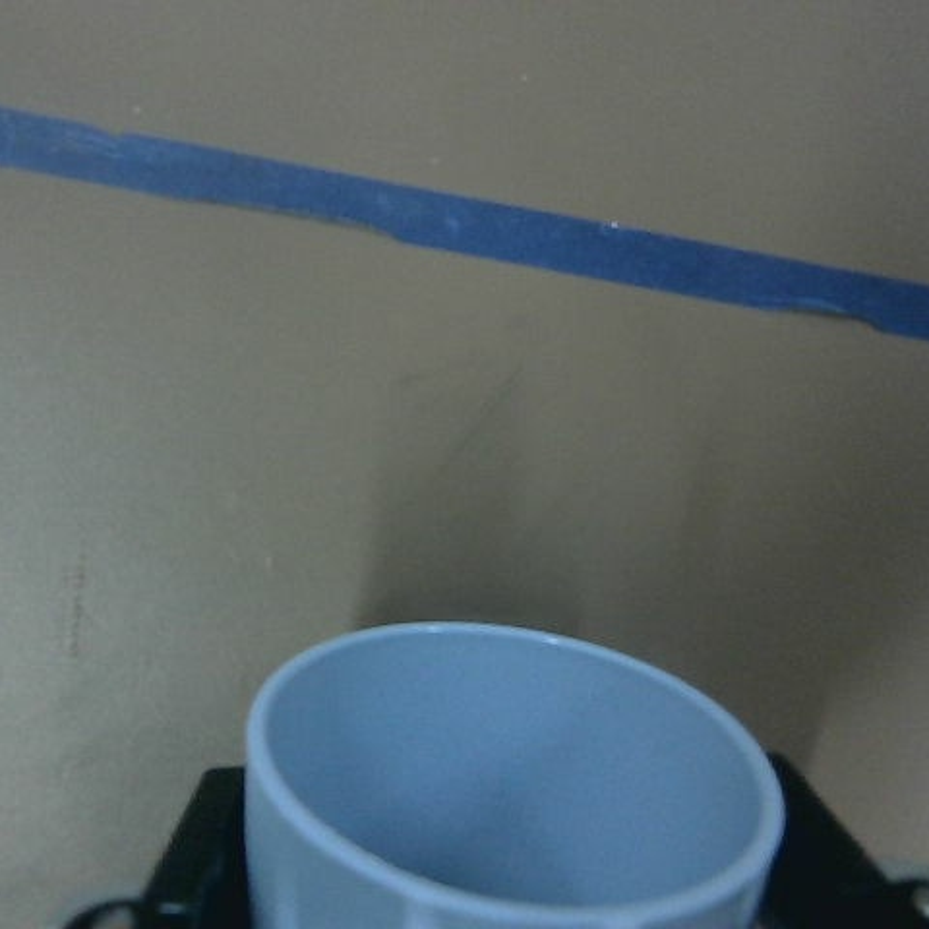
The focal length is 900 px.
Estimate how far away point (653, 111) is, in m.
0.159
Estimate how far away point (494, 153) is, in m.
0.160
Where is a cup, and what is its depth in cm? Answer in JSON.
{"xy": [453, 775], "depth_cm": 16.2}
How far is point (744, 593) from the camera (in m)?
0.173
